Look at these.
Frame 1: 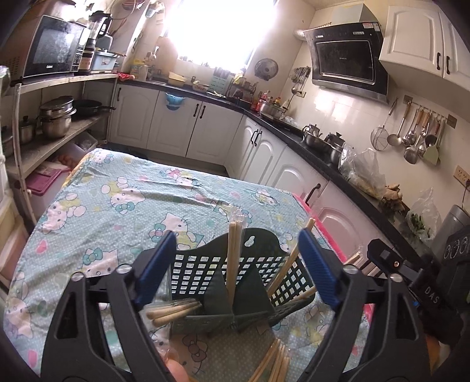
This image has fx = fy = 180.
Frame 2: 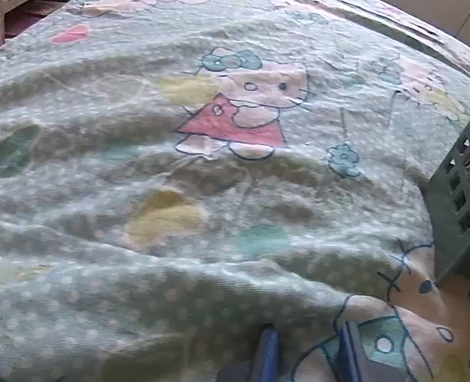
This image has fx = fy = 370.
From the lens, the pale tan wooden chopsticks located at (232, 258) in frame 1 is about 0.15 m away.
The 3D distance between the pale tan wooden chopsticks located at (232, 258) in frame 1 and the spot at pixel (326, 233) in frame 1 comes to 0.52 m.
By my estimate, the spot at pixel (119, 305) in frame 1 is 0.05 m from the camera.
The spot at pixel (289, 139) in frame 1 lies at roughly 0.93 m from the camera.
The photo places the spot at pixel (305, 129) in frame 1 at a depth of 1.16 m.
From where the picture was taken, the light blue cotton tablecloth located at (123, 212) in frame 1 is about 0.33 m away.
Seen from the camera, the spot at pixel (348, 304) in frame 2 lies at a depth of 0.13 m.
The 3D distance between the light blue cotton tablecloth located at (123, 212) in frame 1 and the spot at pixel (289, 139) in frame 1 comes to 0.86 m.
